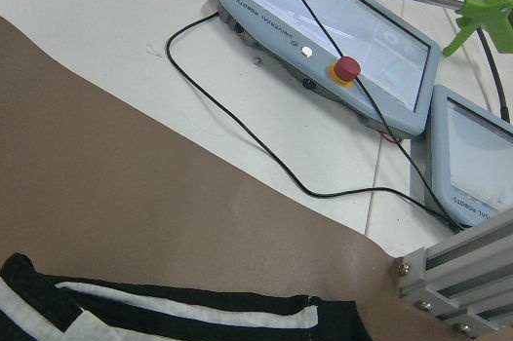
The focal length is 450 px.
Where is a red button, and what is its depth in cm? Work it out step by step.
Location: (347, 68)
Opposite edges: (338, 60), (355, 77)
Apparent span = sqrt((355 - 338)**2 + (77 - 60)**2) = 24 px
Real span ~ 2.8 cm
Distance = focal length * real span / apparent span = 450 * 2.8 / 24 = 52.5 cm
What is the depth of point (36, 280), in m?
0.204
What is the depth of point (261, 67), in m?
0.546
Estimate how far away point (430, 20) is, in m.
0.791
